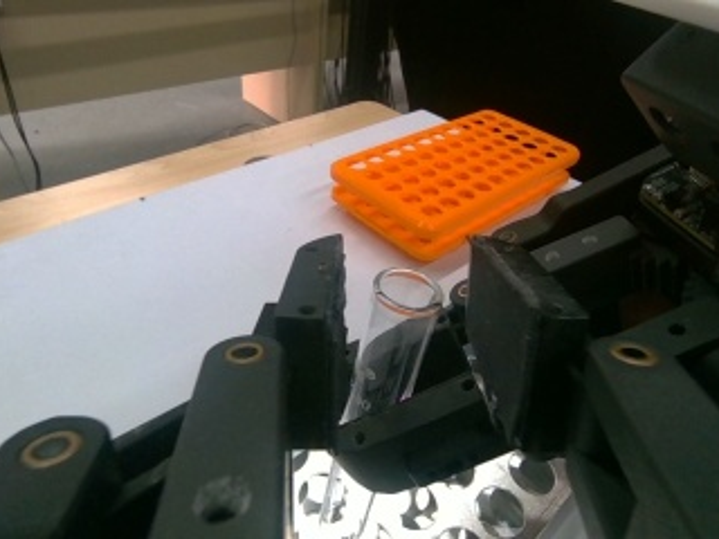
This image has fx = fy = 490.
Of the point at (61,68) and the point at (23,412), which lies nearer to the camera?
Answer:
The point at (23,412)
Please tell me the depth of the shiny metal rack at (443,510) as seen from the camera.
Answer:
7.0 inches
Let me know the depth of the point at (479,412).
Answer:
4.1 inches
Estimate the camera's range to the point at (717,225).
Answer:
4.4 inches
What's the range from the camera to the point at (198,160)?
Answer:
21.6 inches
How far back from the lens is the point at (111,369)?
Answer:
11.8 inches
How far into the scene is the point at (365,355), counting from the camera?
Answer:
4.7 inches
